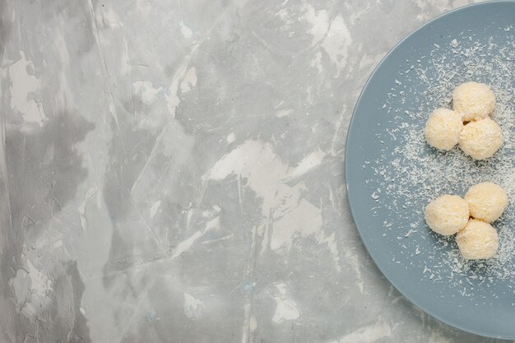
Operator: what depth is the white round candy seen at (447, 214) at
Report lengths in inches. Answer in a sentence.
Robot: The white round candy seen at (447, 214) sits 22.1 inches from the camera.
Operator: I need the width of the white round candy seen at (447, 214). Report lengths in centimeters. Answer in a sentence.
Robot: The white round candy seen at (447, 214) is approximately 3.1 centimeters in width.
